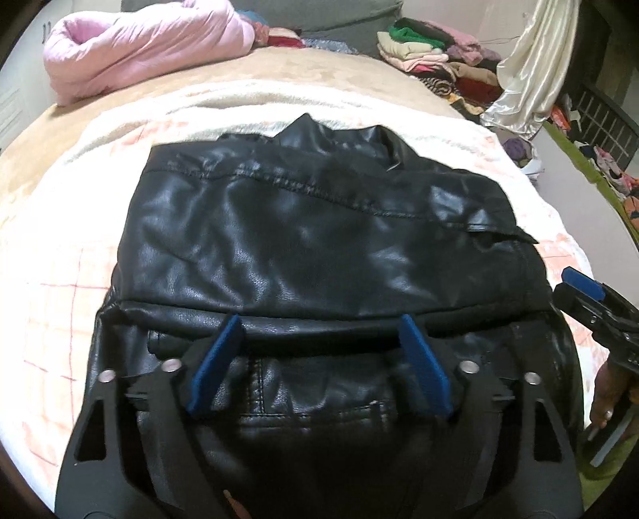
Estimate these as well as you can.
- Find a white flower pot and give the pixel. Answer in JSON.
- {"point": null}
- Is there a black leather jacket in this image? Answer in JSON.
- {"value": true}
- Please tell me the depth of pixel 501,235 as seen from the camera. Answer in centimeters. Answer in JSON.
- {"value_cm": 19.6}
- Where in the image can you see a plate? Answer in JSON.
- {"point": null}
